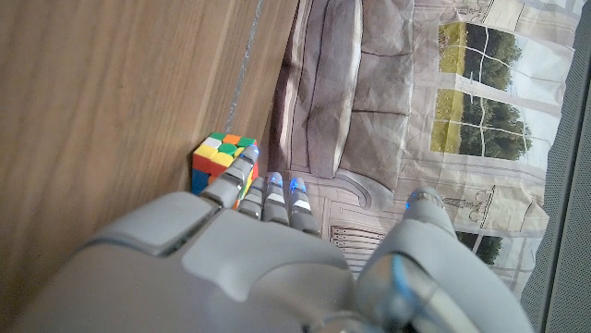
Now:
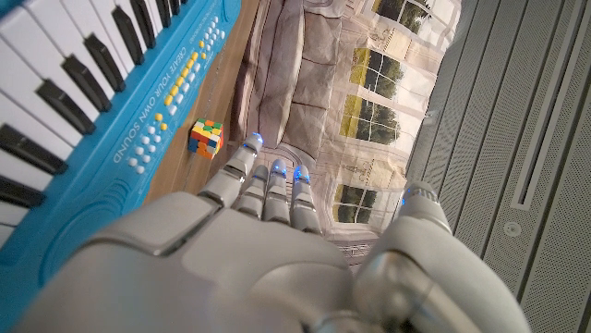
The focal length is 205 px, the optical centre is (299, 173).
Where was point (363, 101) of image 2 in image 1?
[465, 96]
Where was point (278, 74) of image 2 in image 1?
[330, 76]
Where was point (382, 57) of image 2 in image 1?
[487, 31]
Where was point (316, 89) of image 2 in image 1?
[387, 88]
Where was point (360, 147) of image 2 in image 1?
[469, 167]
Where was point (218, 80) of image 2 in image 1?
[249, 72]
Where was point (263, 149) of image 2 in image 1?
[316, 180]
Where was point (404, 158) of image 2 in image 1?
[543, 180]
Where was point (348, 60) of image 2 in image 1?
[432, 43]
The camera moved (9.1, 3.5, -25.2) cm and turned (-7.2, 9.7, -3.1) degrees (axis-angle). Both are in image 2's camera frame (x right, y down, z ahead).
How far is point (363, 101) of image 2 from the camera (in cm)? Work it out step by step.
In image 1: (465, 96)
Lens distortion: small, but non-square pixels can throw off triangulation
Estimated depth ≈ 82.8 cm
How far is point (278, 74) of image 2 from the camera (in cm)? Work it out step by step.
In image 1: (330, 76)
Lens distortion: small, but non-square pixels can throw off triangulation
Estimated depth ≈ 82.3 cm
